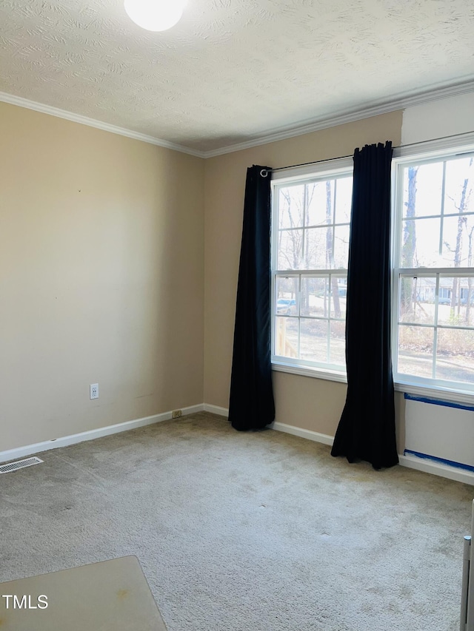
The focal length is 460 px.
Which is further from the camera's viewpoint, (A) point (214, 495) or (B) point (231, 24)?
(A) point (214, 495)

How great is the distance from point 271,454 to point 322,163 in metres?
2.31

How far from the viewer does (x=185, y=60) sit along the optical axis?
259 cm

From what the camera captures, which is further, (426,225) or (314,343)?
(314,343)

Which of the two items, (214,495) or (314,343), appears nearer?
(214,495)

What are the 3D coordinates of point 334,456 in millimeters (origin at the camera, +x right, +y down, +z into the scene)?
(730, 1061, 3434)

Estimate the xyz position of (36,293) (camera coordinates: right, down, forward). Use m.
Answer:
(-1.48, -0.16, 3.39)

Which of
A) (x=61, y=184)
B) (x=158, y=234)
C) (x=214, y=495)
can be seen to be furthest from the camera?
(x=158, y=234)

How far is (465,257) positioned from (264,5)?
6.48 ft

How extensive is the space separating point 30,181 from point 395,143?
2631 millimetres

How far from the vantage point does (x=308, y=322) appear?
388 cm

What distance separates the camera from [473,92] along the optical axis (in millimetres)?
2873

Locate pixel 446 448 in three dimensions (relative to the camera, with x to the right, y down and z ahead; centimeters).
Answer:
(141, 90, 309)

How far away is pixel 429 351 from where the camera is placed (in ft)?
10.5

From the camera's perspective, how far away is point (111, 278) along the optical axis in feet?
12.7

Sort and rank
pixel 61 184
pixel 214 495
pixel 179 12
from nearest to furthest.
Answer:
1. pixel 179 12
2. pixel 214 495
3. pixel 61 184

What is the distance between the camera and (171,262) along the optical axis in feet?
14.2

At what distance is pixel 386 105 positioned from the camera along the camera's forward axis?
3.23 metres

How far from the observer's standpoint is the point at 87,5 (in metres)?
2.08

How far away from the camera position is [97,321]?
3.78m

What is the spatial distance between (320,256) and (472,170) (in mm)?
1248

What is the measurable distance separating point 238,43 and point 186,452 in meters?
2.73

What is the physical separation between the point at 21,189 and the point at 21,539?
2300mm
